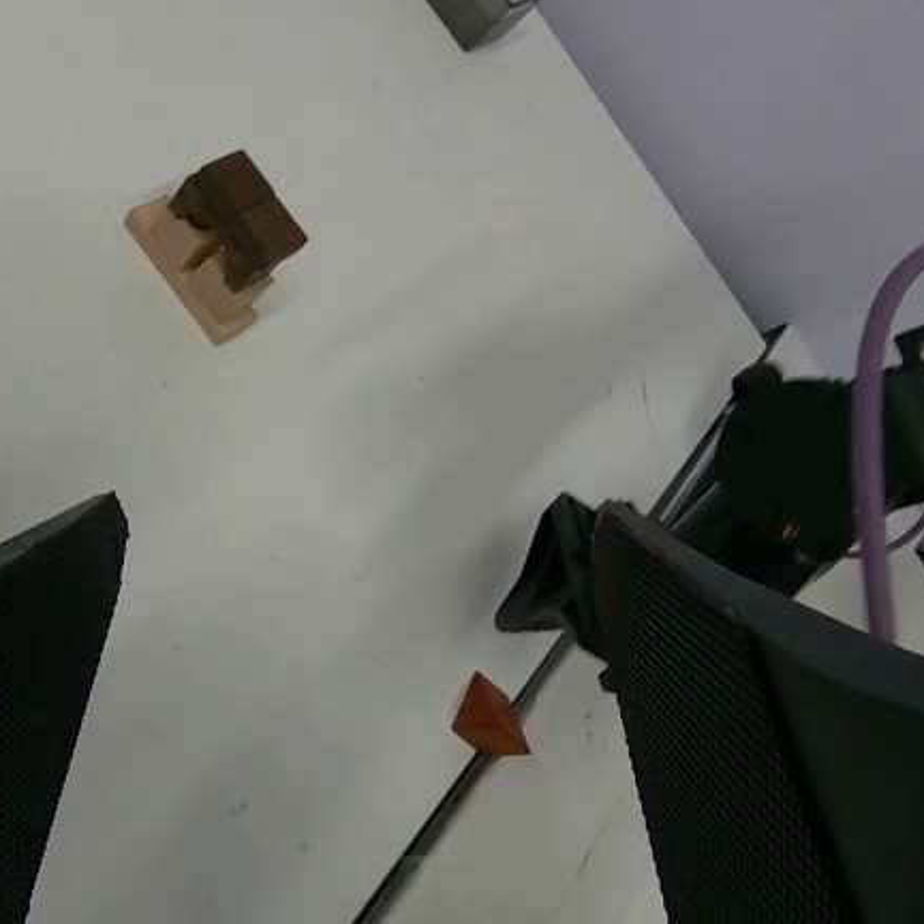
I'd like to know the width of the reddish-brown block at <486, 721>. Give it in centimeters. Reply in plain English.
Width-wise, the reddish-brown block at <486, 721> comes in at 4.5 cm.
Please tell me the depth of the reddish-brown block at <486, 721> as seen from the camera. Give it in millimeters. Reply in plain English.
From the viewpoint of this photo, the reddish-brown block at <486, 721> is 490 mm away.
